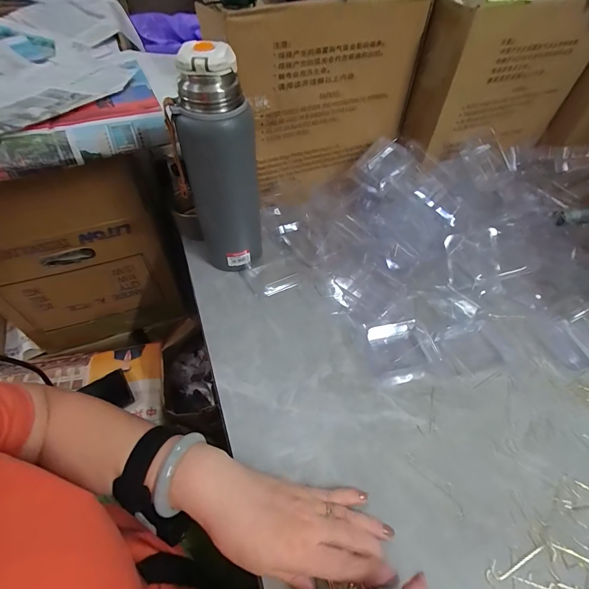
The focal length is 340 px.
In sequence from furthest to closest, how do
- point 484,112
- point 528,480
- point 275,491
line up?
point 484,112 > point 528,480 > point 275,491

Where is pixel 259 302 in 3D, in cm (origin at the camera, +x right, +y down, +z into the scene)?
(-4.8, 1.1, 46.7)

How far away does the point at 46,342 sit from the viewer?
0.749 metres

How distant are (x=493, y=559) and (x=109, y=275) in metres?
0.700

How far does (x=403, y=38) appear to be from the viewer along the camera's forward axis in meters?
0.459

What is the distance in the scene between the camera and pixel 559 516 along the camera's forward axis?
32.3 cm

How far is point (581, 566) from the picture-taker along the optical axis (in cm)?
30.0

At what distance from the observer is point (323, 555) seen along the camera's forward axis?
262mm

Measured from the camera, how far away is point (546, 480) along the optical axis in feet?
1.110

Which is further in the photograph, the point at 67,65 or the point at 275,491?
the point at 67,65

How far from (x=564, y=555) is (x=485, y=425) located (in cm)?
11.8

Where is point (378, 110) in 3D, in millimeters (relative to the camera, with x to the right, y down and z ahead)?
(131, -286, 528)

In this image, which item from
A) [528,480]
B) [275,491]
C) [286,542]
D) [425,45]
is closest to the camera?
[286,542]

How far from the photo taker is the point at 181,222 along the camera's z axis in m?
0.507

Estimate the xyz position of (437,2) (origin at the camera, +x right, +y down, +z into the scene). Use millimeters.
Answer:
(187, -384, 445)

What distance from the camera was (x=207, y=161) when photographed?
398 mm

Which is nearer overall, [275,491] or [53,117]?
[275,491]

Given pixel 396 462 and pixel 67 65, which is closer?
pixel 396 462

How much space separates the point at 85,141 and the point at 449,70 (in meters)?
0.475

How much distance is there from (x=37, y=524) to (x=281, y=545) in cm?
16.5

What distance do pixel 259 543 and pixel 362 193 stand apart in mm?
471

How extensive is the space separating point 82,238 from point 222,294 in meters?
0.296

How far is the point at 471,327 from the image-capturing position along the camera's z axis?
441 mm
